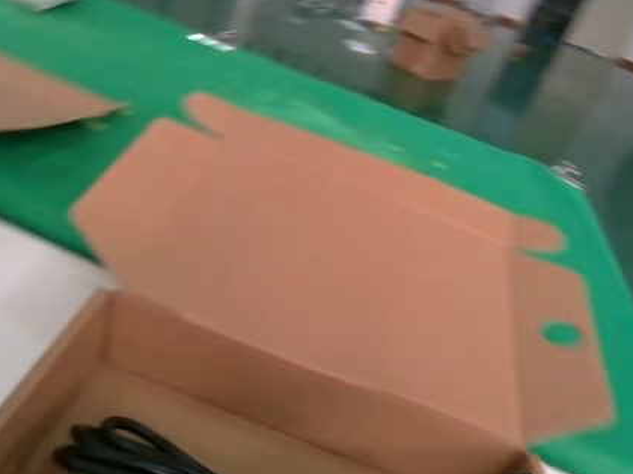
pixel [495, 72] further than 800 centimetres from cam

no

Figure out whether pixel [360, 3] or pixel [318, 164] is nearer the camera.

Comparing pixel [318, 164] and pixel [360, 3], the smaller distance from the camera belongs to pixel [318, 164].

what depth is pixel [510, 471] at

From where the picture was taken, pixel [510, 471] is about 31.6 centimetres away.

